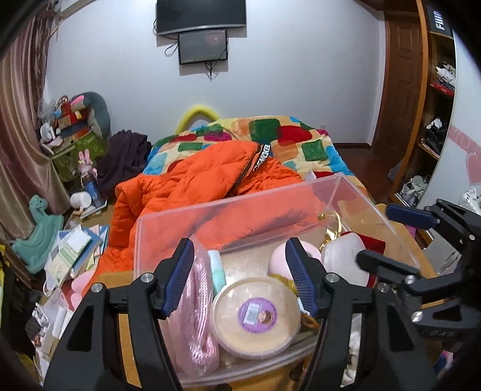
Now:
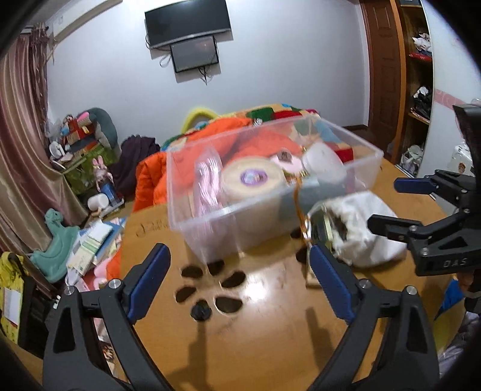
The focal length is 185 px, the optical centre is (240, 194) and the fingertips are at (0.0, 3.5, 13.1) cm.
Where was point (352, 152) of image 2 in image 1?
[384, 247]
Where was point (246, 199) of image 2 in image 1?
[244, 364]
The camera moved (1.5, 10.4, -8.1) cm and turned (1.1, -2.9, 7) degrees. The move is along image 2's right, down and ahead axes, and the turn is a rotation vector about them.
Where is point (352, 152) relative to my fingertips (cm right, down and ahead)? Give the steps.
Same point in image 1: (384, 247)
Lens distortion: too large to triangulate
Depth ≈ 23.0 cm
Right of the camera ≈ 16.3 cm
Down from the camera ≈ -6.1 cm
Offset = (right, down, depth) - fingertips = (16.3, -6.1, 23.0) - (0.0, 3.5, 13.1) = (16.3, -9.6, 9.9) cm
If I closed now, would that point be between the fingertips? no
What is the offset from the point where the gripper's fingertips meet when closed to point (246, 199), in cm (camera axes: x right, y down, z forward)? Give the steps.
Same point in image 1: (244, 364)
Lens distortion: too large to triangulate
Depth ≈ 16.7 cm
Right of the camera = (x - centre x) · depth / focal length = (246 - 240) · 16.7 / 185 = 0.5 cm
Down from the camera = (y - centre y) · depth / focal length = (199 - 194) · 16.7 / 185 = 0.5 cm
Offset = (right, down, depth) - fingertips = (0.5, 0.5, 16.7) - (0.0, 3.5, 13.1) = (0.5, -3.0, 3.6) cm
If I closed now, would that point be between the fingertips? no
